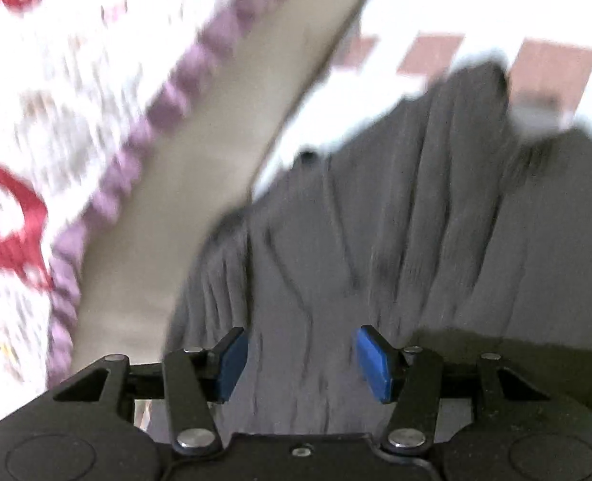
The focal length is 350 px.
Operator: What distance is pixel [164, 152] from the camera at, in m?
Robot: Roughly 0.45 m.
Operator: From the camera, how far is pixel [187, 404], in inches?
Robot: Roughly 3 in.
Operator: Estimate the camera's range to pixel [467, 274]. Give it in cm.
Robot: Roughly 18 cm.
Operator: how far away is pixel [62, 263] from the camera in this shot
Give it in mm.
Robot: Roughly 394 mm.
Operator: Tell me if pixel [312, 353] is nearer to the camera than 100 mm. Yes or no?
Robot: No.
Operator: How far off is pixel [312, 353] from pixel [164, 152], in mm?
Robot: Roughly 334 mm.
